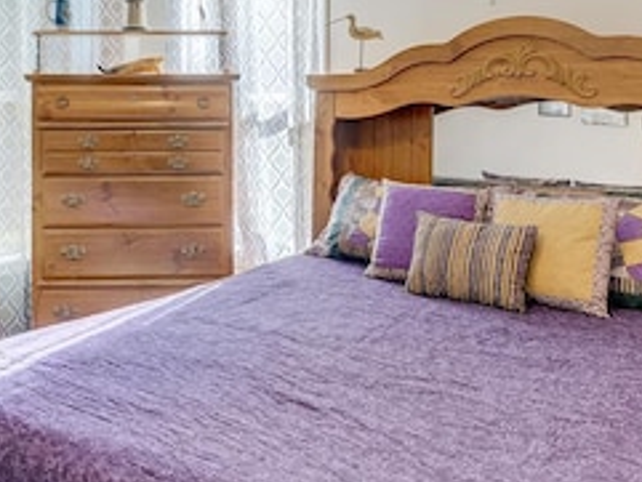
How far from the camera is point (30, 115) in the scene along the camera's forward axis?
340cm

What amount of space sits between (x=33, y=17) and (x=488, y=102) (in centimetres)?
218

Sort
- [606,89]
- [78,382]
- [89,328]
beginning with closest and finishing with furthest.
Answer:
[78,382], [89,328], [606,89]

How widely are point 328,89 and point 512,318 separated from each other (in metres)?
1.35

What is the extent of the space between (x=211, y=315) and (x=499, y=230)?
979 mm

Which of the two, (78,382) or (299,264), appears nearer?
(78,382)

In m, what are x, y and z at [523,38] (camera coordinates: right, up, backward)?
(0.74, 0.78, -3.05)

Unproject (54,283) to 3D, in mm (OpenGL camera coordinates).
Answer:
(-1172, -192, -3292)

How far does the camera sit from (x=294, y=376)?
1.91 m

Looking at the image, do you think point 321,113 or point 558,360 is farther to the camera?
point 321,113

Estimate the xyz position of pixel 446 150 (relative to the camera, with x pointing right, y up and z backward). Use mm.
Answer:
(488, 388, -3316)

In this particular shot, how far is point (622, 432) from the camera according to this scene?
1739 mm

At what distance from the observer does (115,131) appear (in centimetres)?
329

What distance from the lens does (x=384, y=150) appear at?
11.4 feet

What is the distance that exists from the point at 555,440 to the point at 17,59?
295 cm

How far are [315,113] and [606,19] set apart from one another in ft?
3.86

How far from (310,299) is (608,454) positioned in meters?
1.10

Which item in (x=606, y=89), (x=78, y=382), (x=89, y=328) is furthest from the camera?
(x=606, y=89)

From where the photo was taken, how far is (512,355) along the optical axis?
7.16 ft

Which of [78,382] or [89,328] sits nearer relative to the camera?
[78,382]

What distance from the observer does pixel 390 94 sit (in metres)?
3.30

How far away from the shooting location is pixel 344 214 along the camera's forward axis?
318 centimetres

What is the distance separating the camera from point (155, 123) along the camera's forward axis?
3.34 m
